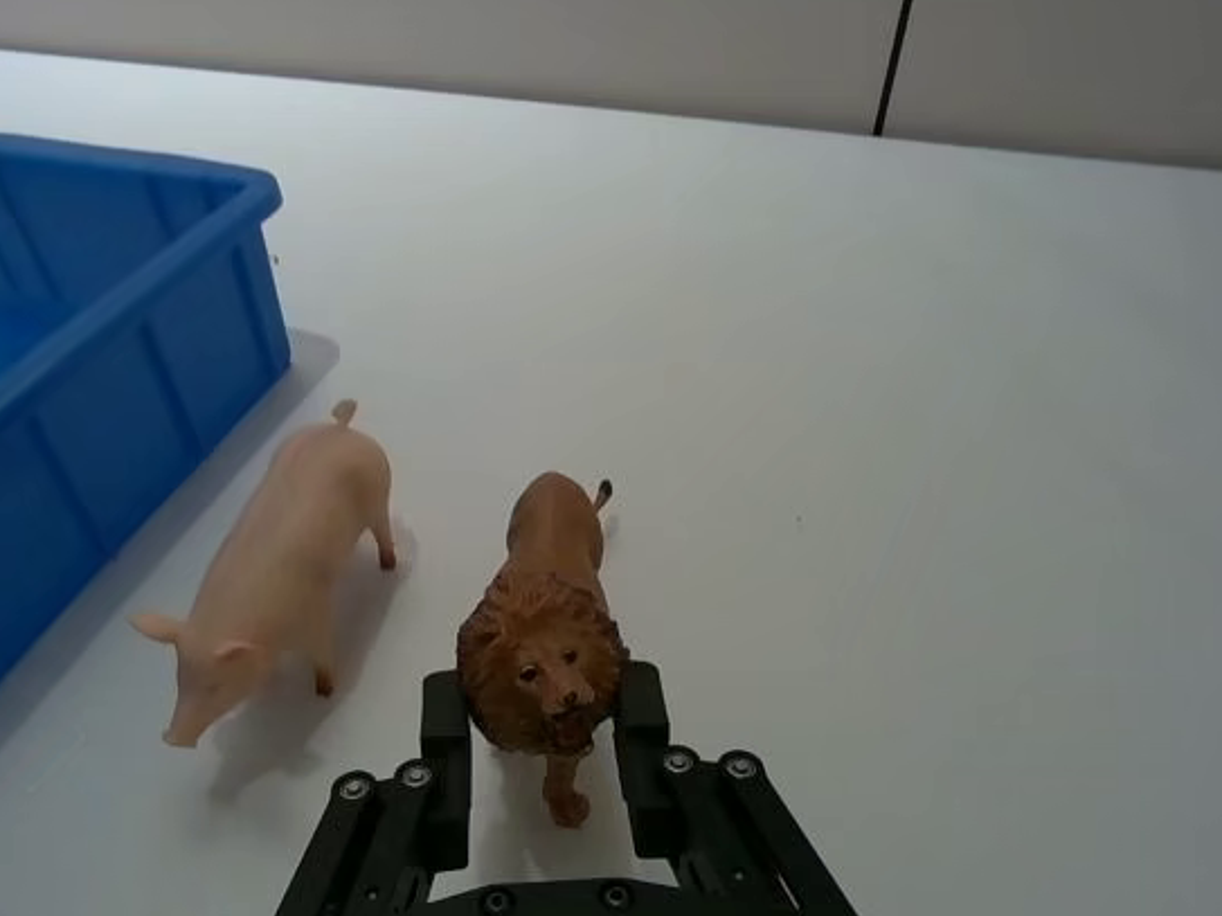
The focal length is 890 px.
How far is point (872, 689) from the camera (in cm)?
22.6
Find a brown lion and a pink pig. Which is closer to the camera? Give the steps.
Brown lion: at (543, 608), depth: about 16.7 cm
Pink pig: at (284, 563), depth: about 20.8 cm
Comparison: 16.7 < 20.8
Closer: brown lion
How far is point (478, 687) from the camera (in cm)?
16.5
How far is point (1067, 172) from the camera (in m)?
0.418
